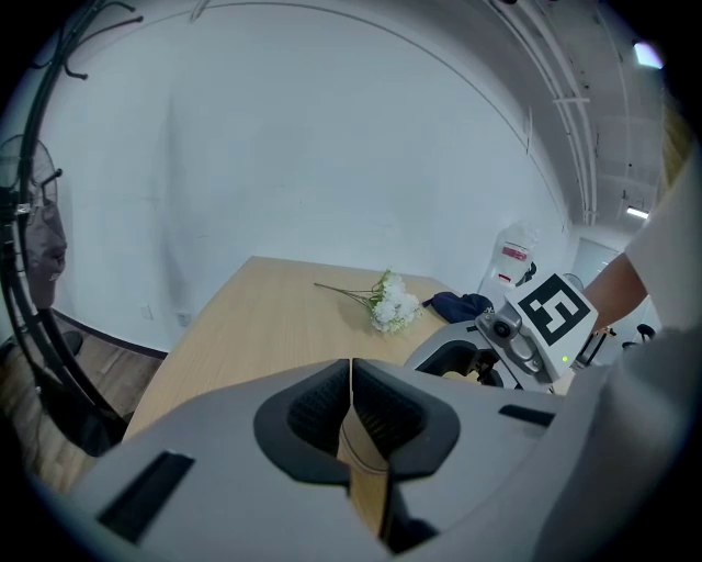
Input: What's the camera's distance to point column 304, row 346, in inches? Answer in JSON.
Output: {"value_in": 10.6}
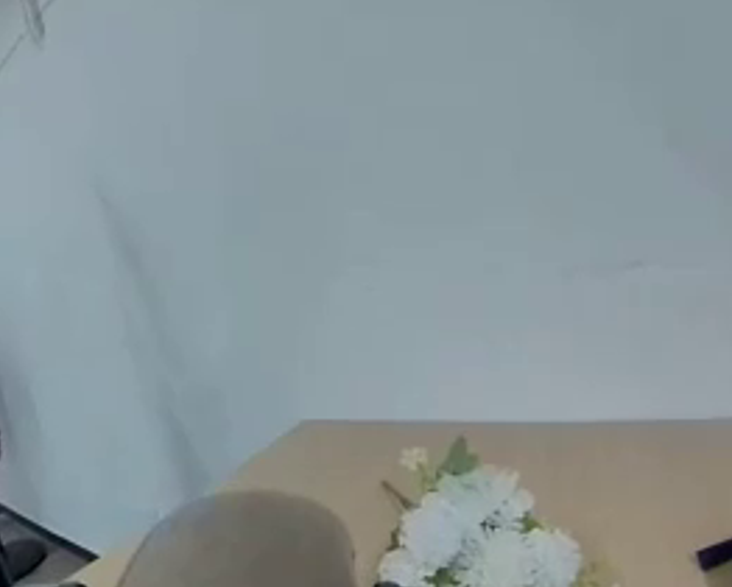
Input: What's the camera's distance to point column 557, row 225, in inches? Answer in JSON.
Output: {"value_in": 28.3}
